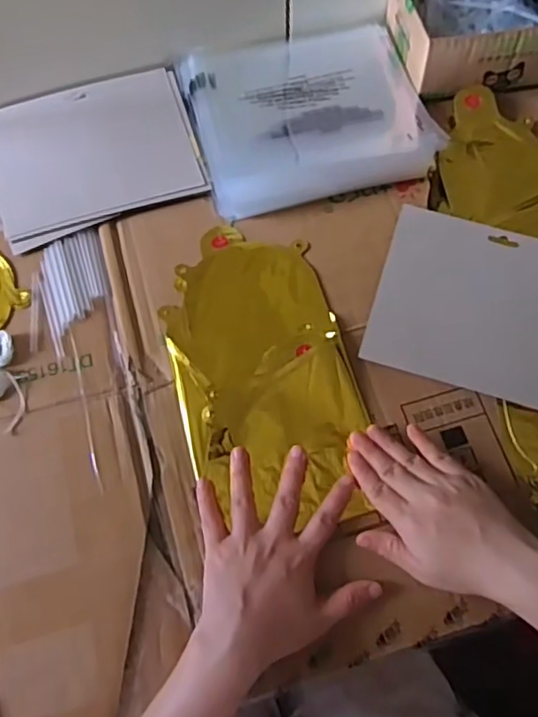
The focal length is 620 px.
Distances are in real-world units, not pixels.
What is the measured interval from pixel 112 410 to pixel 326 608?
0.761 ft

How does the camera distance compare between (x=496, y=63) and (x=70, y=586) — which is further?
(x=496, y=63)

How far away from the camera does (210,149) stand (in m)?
0.602

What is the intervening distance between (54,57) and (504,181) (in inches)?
25.19

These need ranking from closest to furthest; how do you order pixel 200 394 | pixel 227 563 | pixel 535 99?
pixel 227 563
pixel 200 394
pixel 535 99

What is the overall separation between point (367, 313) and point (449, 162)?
18.6 centimetres

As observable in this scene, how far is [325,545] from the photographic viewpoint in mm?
470

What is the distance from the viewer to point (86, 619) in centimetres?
46.0

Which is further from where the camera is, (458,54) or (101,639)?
(458,54)

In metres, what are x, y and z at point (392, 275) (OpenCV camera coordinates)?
(0.112, -0.076, 0.558)

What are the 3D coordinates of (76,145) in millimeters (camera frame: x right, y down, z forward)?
(-201, -222, 639)

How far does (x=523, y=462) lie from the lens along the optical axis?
50.0 cm

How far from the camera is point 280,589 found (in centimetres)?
43.6

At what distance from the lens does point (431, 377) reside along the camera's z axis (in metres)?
0.522

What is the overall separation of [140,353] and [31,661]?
24.7 centimetres

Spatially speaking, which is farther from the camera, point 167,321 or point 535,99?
point 535,99

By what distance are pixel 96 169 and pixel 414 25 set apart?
1.144 ft

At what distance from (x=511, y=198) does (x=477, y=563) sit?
13.59 inches

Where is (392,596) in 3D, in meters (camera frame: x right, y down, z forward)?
(0.093, 0.179, 0.467)

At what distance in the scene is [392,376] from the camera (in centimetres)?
52.3

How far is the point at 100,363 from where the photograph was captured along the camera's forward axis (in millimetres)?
538

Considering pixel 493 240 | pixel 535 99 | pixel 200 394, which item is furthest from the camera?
pixel 535 99

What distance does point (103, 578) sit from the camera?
18.51 inches
